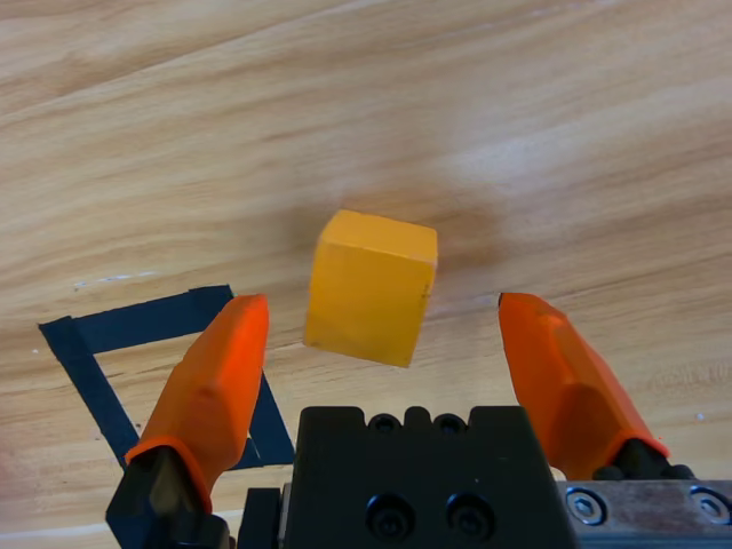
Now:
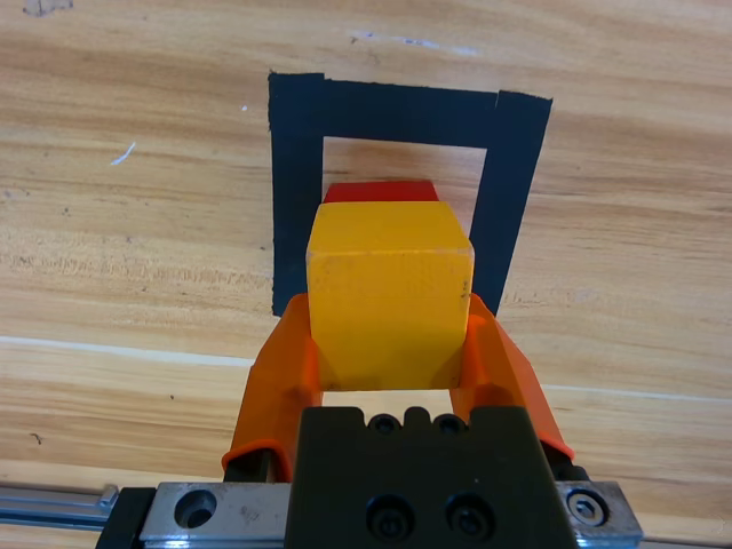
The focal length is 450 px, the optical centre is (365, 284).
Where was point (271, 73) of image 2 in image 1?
[39, 325]
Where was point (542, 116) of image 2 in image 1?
[227, 297]
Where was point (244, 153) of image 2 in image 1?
[51, 379]
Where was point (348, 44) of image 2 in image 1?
[74, 293]
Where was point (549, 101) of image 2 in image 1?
[226, 286]
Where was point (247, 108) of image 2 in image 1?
[37, 350]
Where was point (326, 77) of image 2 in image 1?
[73, 317]
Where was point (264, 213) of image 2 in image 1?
[85, 414]
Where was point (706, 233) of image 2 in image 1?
[425, 342]
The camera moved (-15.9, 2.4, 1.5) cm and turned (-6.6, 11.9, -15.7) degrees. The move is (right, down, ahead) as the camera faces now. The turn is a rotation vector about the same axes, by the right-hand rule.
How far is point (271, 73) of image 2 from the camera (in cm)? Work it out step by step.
Same point in image 1: (39, 325)
Lens distortion: small
Without the rotation = (39, 325) rotated by (6.6, -11.9, 15.7) degrees = (-125, 153)
Shift in x = -125 - 271 = -396 px
Pixels from centre = -125 - 365 = -490 px
Depth = (focal length * move right - pixels from centre * move ahead) / shift = (450 * (-15.9) - (-490) * 1.5) / (-396) = (-7155 - (-735)) / (-396) = -6420 / (-396) = 16.2 cm
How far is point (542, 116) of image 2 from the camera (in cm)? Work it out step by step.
Same point in image 1: (227, 297)
Lens distortion: small
Without the rotation = (227, 297) rotated by (6.6, -11.9, 15.7) degrees = (125, 189)
Shift in x = 125 - 542 = -417 px
Pixels from centre = 125 - 365 = -240 px
Depth = (focal length * move right - pixels from centre * move ahead) / shift = (450 * (-15.9) - (-240) * 1.5) / (-417) = (-7155 - (-360)) / (-417) = -6795 / (-417) = 16.3 cm
